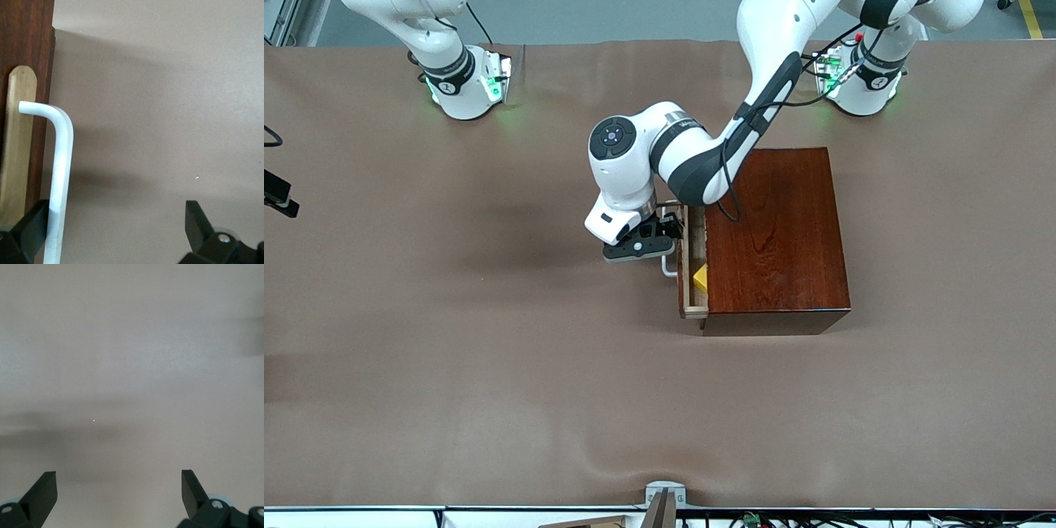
the handle at column 62, row 177 separation from fingertips ... 5.3 centimeters
